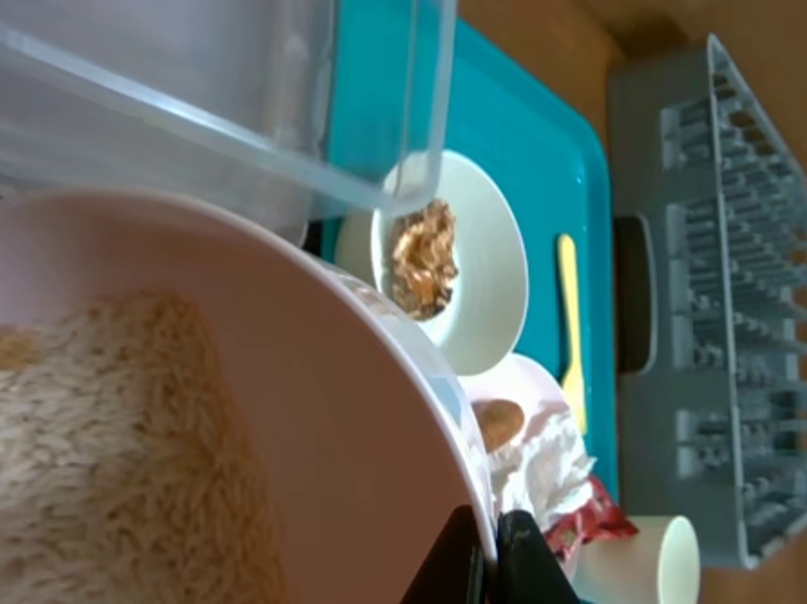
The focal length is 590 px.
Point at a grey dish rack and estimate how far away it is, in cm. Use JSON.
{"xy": [726, 398], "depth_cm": 49.7}
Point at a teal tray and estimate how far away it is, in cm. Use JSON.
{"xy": [516, 129], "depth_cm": 44.0}
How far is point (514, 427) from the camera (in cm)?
35.8
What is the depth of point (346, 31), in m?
0.304
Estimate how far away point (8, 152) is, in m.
0.192
